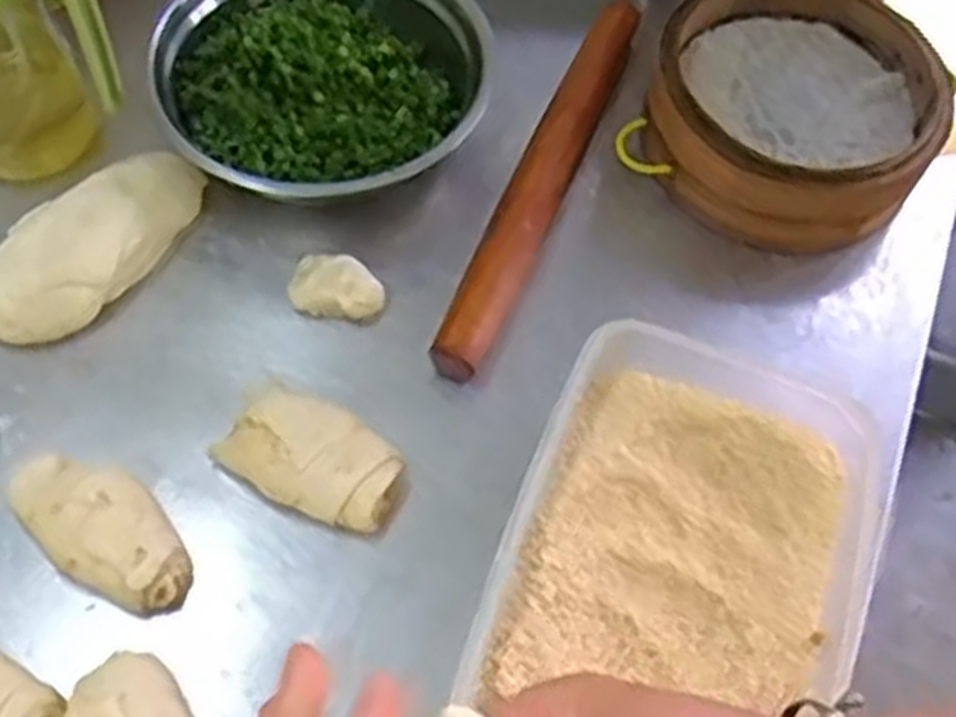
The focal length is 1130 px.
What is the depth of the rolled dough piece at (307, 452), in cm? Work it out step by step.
Opposite edges: (241, 412), (393, 513)
Real size ≈ 9.1 cm
Size in pixels = √((393 − 241)² + (513 − 412)²) = 182 px
Distance = focal length × real size / size in pixels = 1130 × 9.1 / 182 = 56.5 cm
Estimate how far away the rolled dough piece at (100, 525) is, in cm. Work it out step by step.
Opposite edges: (42, 455), (168, 613)
Real size ≈ 9.7 cm
Size in pixels = √((168 − 42)² + (613 − 455)²) = 202 px
Distance = focal length × real size / size in pixels = 1130 × 9.7 / 202 = 54.3 cm
